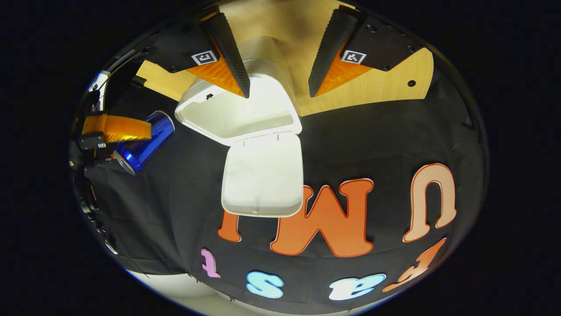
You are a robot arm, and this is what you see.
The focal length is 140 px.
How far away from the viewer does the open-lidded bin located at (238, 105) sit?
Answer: Approximately 0.392 m.
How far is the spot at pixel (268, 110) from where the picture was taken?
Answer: Approximately 0.351 m.
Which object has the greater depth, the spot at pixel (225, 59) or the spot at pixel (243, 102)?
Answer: The spot at pixel (243, 102).
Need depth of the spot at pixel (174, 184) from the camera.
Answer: Approximately 0.515 m.
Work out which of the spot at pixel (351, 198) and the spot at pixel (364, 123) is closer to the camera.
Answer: The spot at pixel (351, 198).
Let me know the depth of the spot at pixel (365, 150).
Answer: Approximately 0.447 m.
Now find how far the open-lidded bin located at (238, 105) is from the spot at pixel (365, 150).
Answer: Approximately 0.474 m.
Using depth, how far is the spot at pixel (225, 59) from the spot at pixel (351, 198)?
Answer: Approximately 0.490 m.
